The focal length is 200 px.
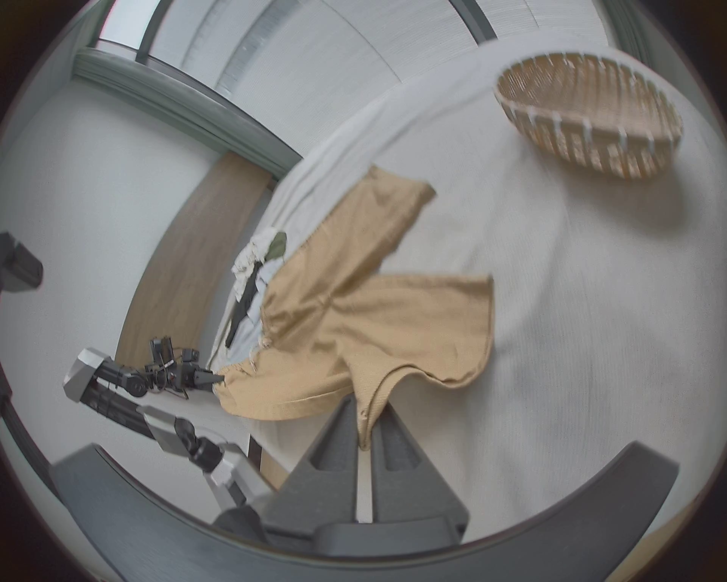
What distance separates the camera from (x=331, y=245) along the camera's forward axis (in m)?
0.385

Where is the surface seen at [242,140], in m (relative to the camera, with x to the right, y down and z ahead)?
(-0.802, -1.009, 0.973)

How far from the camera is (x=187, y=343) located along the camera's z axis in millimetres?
748

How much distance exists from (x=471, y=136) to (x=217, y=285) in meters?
1.199

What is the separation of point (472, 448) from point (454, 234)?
230mm

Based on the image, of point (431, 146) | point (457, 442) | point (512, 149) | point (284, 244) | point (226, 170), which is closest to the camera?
point (457, 442)

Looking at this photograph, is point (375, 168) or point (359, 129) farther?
point (359, 129)

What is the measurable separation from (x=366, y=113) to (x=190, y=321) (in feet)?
4.370

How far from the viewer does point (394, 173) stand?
0.362 m

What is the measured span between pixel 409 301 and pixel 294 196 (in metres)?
0.831

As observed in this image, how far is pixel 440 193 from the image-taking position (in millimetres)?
264

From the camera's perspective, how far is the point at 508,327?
0.489 feet

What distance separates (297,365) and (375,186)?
0.371m

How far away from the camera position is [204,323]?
83.4 centimetres

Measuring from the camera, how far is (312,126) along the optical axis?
103.4 centimetres

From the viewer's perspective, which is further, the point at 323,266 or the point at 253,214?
the point at 253,214

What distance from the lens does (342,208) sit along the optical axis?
0.438m

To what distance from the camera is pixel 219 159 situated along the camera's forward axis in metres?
0.993

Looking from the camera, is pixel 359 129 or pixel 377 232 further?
pixel 359 129

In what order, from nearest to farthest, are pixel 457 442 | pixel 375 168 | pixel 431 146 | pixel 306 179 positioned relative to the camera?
pixel 457 442 < pixel 431 146 < pixel 375 168 < pixel 306 179

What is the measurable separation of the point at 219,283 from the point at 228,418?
79.0 centimetres

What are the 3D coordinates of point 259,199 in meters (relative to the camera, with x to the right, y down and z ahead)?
(-0.713, -0.638, 1.181)

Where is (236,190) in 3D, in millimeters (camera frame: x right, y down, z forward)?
(-827, -670, 1065)
